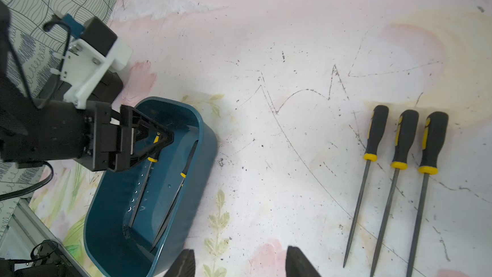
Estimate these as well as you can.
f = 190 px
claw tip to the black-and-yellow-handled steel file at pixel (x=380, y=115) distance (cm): 22.3
